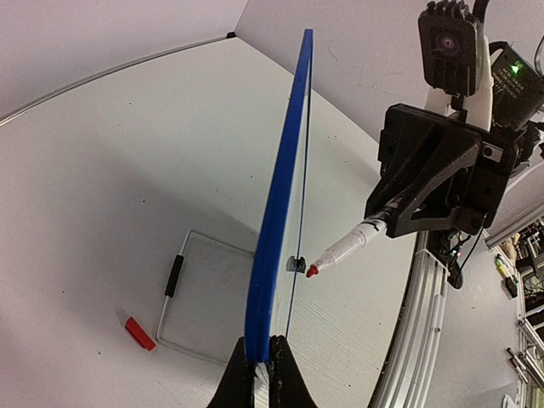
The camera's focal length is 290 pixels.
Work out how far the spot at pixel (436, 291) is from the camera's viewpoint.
50.5 cm
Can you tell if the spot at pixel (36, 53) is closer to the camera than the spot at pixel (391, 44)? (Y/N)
Y
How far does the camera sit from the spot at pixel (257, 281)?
6.5 cm
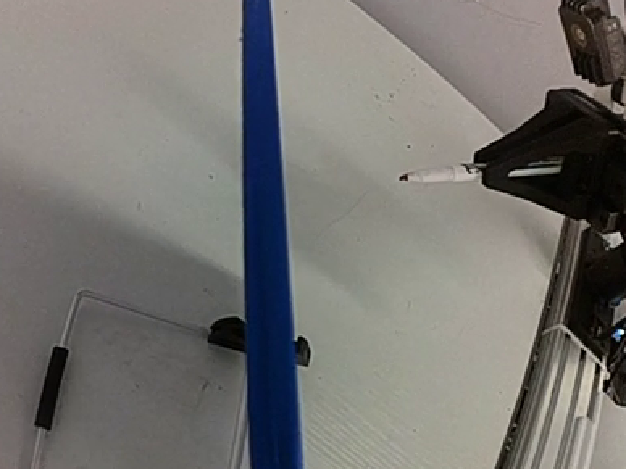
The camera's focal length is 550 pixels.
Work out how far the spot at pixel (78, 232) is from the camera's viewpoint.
37.1 cm
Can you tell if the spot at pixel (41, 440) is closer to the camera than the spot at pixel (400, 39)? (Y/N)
Y
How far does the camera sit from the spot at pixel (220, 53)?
54.4 cm
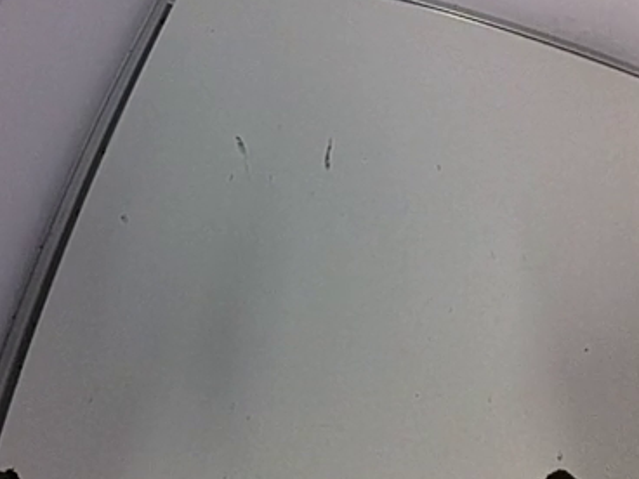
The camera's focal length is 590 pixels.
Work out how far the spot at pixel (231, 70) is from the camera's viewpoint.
45.1 cm
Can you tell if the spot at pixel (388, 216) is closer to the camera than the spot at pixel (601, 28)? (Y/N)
Y
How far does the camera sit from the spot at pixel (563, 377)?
37.4 cm
